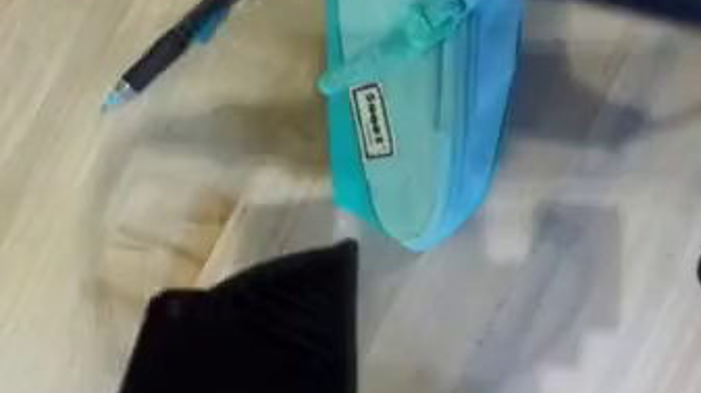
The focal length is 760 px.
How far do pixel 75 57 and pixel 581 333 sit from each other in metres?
0.285

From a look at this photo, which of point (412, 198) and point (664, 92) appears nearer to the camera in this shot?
point (412, 198)

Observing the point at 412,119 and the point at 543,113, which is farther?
the point at 543,113

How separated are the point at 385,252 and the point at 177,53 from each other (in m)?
0.140

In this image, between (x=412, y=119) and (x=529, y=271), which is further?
(x=529, y=271)

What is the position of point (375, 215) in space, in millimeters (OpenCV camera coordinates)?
(12, 9, 349)

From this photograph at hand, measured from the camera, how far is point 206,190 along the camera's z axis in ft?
1.222

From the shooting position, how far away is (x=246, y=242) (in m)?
0.373

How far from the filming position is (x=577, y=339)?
1.245ft

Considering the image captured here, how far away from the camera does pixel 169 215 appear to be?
1.220 feet

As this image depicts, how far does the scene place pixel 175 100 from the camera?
37.2cm

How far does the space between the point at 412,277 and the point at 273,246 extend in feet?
0.232

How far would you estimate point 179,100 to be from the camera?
372 mm

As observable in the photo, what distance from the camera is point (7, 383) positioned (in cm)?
37.0

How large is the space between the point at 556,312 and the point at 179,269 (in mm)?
189

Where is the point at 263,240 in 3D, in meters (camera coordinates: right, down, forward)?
(-0.043, 0.022, 0.373)

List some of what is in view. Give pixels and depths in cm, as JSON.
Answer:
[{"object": "pen", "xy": [211, 9], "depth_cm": 36.7}, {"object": "bag", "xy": [417, 113], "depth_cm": 30.4}]

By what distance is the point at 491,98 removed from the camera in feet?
1.031
